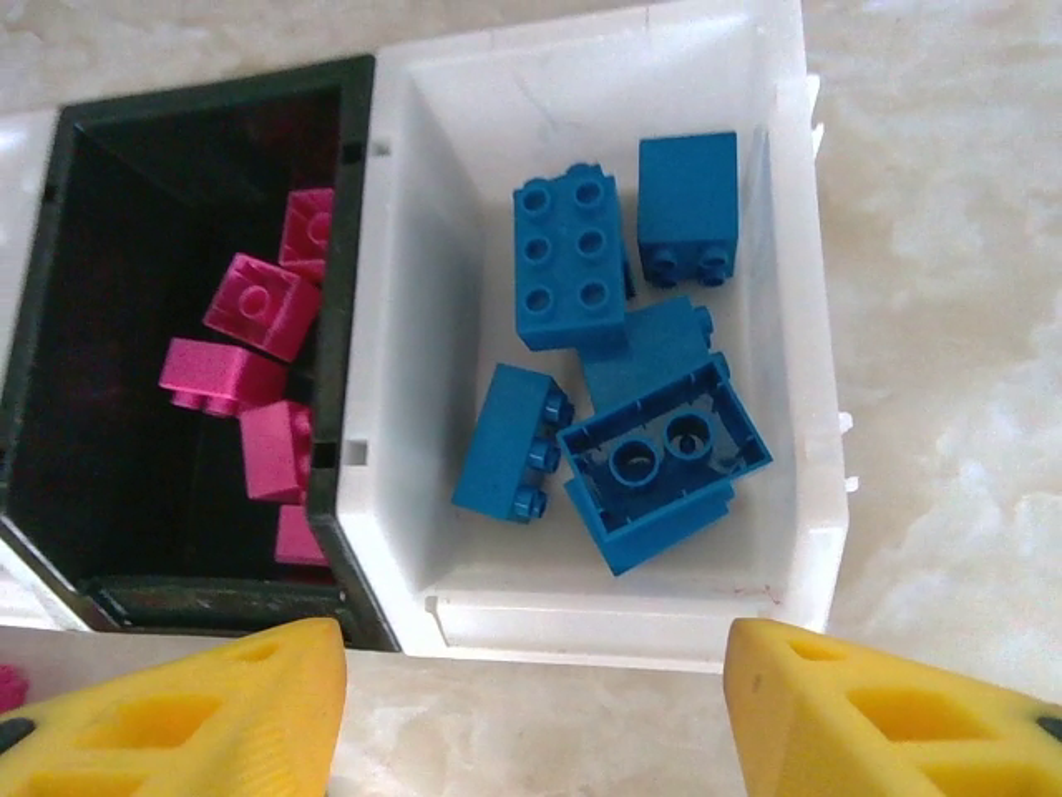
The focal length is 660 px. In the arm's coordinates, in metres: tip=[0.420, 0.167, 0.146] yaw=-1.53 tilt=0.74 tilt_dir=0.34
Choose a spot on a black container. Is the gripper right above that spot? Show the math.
Black container: pixel (344, 332)
Where the gripper would land: (618, 615)
Offset right in the image ≈ -0.067 m
Offset up in the image ≈ 0.075 m
Image right, in the arm's axes = (cos(yaw), sin(yaw)) = (cos(-1.53), sin(-1.53)) = (0.041, -0.999)
Image up, in the arm's axes = (-sin(yaw), cos(yaw)) = (0.999, 0.041)
Move = offset right × image right + offset up × image up = -0.067 × (0.041, -0.999) + 0.075 × (0.999, 0.041) = (0.072, 0.070) m
Target = tip + move = (0.420, 0.167) + (0.072, 0.070) = (0.492, 0.237) m
Distance to move = √(0.072² + 0.070²) = 0.100 m
Lined up (within 0.02 m)? 0.100 ≥ 0.02, so no
